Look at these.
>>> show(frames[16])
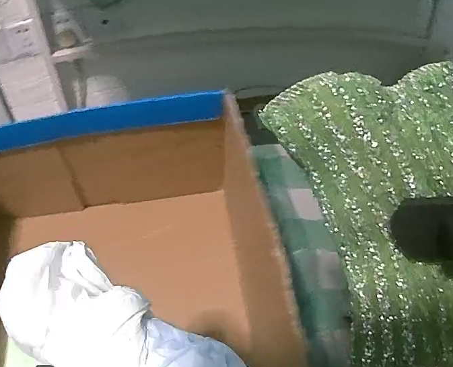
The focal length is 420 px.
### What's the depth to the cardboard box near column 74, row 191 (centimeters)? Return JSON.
{"estimate_cm": 33.4}

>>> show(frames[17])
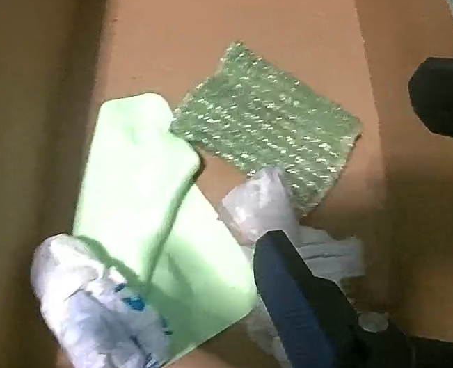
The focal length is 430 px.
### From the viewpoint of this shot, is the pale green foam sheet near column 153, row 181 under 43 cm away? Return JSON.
{"estimate": true}

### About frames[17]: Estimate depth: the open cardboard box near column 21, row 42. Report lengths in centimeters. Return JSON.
{"estimate_cm": 20.5}

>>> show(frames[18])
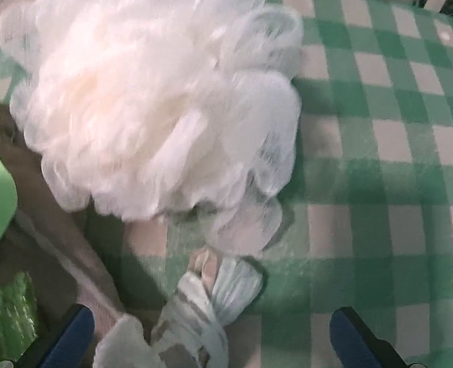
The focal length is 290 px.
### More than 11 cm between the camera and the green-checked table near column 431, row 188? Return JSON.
{"estimate": true}

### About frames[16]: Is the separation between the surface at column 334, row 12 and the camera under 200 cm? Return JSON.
{"estimate": true}

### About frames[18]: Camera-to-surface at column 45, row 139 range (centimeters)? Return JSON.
{"estimate_cm": 13.4}

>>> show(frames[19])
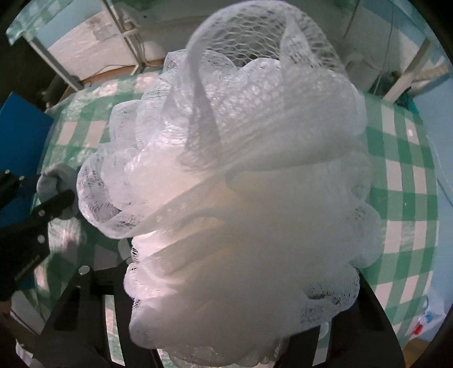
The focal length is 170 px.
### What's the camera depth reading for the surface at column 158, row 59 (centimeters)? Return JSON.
{"estimate_cm": 66.2}

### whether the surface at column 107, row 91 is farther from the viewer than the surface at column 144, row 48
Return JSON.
{"estimate": false}

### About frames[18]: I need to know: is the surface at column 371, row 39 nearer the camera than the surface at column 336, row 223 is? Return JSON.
{"estimate": false}

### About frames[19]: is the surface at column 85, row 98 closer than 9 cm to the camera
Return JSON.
{"estimate": false}

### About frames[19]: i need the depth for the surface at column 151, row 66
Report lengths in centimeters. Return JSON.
{"estimate_cm": 68.9}

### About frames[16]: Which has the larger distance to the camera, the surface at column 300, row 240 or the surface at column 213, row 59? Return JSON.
{"estimate": "surface at column 213, row 59"}

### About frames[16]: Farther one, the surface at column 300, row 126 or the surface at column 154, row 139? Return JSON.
{"estimate": "surface at column 154, row 139"}

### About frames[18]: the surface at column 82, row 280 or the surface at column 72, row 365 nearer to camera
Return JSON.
{"estimate": "surface at column 72, row 365"}

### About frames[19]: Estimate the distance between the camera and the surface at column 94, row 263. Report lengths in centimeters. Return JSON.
{"estimate_cm": 14.0}

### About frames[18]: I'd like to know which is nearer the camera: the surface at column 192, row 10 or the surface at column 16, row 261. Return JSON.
{"estimate": "surface at column 192, row 10"}

